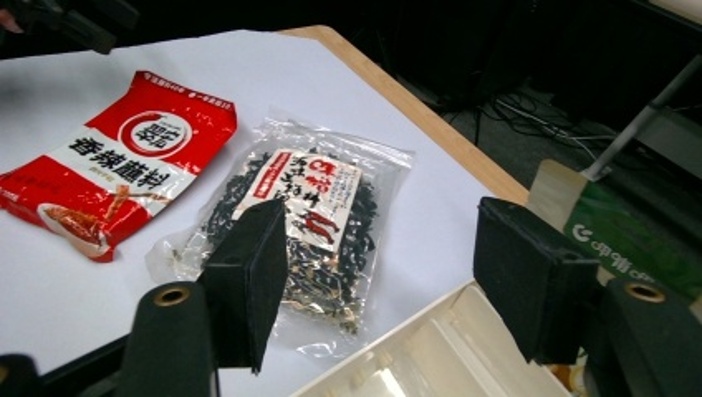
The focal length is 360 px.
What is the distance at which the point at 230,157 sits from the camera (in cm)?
41.3

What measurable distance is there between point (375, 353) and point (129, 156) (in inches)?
12.47

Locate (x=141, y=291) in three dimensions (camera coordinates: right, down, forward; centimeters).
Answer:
(-17.3, 7.8, 29.7)

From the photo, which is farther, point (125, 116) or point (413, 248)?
point (125, 116)

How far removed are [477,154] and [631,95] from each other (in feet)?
5.668

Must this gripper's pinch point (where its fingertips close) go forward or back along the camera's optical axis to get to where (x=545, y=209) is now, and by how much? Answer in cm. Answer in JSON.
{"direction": "forward", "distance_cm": 13.4}

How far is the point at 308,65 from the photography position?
0.571 meters

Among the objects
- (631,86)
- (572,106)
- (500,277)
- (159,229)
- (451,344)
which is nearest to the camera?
(500,277)

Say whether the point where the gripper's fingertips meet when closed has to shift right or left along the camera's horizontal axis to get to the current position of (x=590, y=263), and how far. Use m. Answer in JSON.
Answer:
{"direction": "right", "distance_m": 0.036}

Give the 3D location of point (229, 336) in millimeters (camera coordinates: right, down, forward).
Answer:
(-23, 27, 69)

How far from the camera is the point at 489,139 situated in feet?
5.512

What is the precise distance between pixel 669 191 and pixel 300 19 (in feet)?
5.828

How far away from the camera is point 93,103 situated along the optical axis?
17.09 inches

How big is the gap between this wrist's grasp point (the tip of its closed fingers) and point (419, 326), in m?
0.198

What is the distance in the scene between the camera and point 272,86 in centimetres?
51.5

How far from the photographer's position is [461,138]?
53.9 cm

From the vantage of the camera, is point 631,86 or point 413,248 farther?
point 631,86

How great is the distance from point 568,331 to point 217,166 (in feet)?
1.266

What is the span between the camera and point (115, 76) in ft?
1.552

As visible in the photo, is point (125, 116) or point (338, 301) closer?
point (338, 301)

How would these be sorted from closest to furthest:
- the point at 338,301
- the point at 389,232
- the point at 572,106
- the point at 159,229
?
the point at 338,301
the point at 159,229
the point at 389,232
the point at 572,106

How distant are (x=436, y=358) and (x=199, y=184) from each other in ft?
0.932

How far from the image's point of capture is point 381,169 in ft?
1.372

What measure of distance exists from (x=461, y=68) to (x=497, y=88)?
1.156ft

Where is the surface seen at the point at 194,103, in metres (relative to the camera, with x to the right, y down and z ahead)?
(-0.183, -0.112, 0.421)

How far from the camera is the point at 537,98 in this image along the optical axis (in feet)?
6.589

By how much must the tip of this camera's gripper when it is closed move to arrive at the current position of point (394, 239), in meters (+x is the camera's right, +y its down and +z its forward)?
(0.037, 0.036, 0.262)
